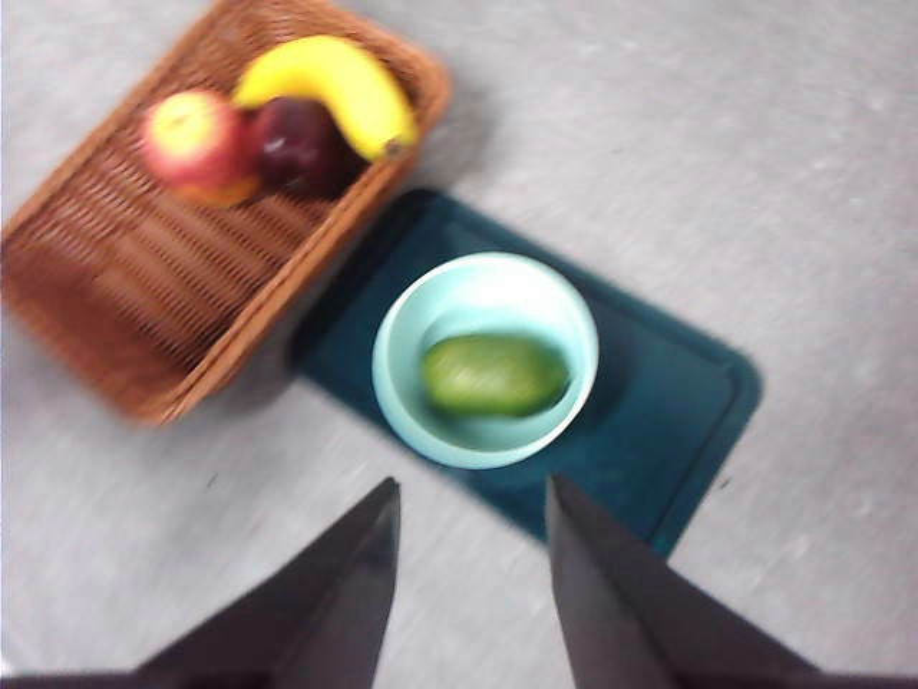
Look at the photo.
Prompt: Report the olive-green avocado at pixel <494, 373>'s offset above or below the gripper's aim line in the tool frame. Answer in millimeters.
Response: down by 71

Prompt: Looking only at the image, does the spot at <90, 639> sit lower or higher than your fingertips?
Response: Lower.

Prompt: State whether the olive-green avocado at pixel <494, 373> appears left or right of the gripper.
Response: right

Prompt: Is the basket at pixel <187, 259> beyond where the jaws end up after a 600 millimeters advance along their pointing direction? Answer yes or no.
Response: No.

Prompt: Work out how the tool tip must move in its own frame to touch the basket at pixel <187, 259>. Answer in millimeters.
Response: left by 197, down by 37 and forward by 339

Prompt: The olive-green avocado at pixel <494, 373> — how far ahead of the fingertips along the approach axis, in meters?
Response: 0.217

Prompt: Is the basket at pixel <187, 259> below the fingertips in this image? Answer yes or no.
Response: No.

